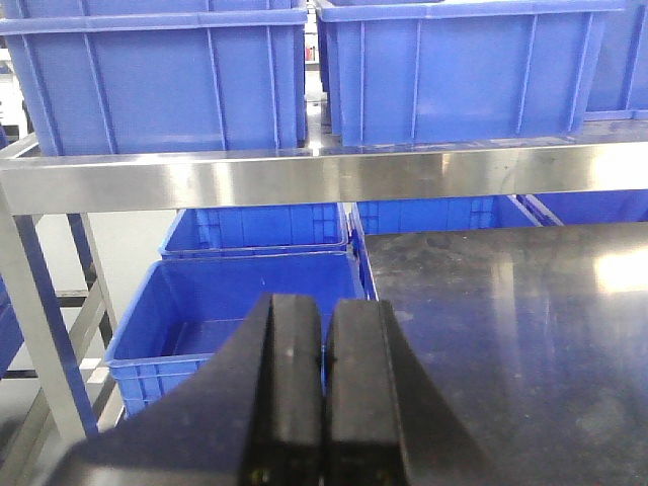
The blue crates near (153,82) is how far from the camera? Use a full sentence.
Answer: The depth of the blue crates near (153,82) is 581 millimeters.
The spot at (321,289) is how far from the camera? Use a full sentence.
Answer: The depth of the spot at (321,289) is 1094 millimeters.
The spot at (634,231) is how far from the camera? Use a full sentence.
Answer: The depth of the spot at (634,231) is 591 millimeters.
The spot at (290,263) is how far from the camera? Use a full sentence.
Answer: The depth of the spot at (290,263) is 1066 millimeters.
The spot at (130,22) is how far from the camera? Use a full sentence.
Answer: The depth of the spot at (130,22) is 535 millimeters.
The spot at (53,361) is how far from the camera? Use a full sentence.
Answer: The depth of the spot at (53,361) is 668 millimeters.
